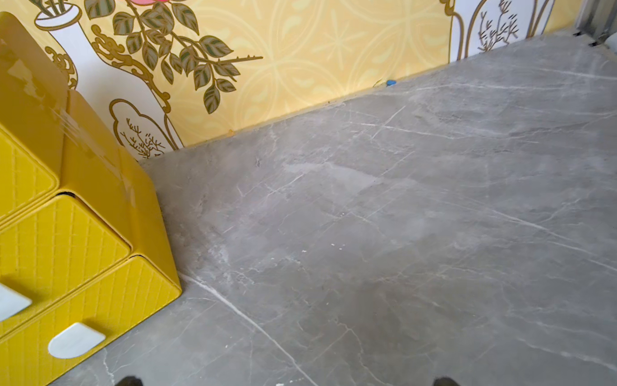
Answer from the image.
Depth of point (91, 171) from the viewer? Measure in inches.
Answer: 9.5 in
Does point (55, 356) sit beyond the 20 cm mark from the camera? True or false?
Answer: true
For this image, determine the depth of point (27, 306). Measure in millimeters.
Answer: 217 mm
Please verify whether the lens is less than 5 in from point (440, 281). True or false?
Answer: false
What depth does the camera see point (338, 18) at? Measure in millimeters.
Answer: 423 mm
